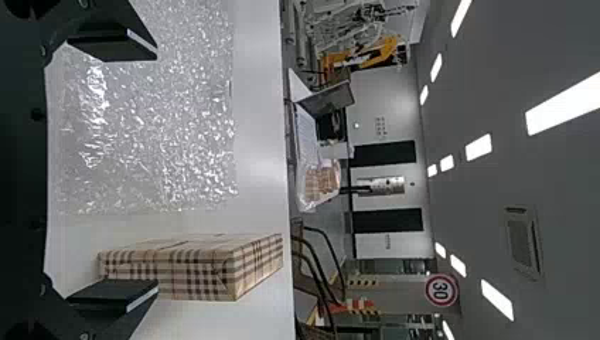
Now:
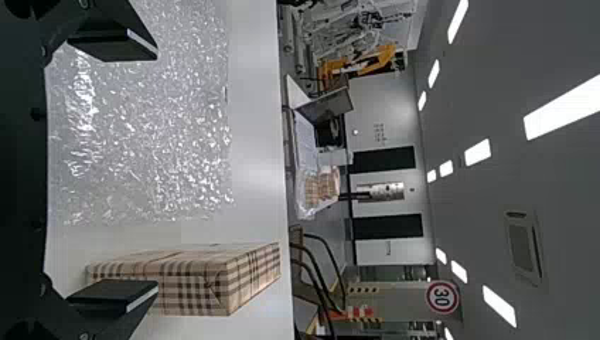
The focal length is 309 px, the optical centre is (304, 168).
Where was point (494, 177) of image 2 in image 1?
[495, 173]
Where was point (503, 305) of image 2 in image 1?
[501, 299]
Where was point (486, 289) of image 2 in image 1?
[484, 283]
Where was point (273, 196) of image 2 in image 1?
[276, 188]
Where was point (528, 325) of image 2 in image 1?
[525, 319]
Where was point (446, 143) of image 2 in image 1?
[447, 138]
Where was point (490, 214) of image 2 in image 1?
[490, 209]
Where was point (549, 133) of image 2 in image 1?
[550, 129]
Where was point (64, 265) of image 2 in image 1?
[77, 253]
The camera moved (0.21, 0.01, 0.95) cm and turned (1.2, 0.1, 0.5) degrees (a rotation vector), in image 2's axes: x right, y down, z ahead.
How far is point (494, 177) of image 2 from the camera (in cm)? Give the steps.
Same point in image 1: (495, 173)
Lens distortion: small
With the camera's turn undone = (495, 173) rotated by (-1.2, -0.1, -0.5) degrees = (494, 178)
Disparity in y = 178 - 177 = 1 px, too small to triangulate
Estimated depth: about 455.5 cm
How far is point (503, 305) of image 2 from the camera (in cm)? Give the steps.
Same point in image 1: (501, 299)
Lens distortion: small
With the camera's turn undone = (501, 299) rotated by (-1.2, -0.1, -0.5) degrees = (503, 305)
Disparity in x = 503 - 503 = 0 px, too small to triangulate
Estimated depth: about 455.3 cm
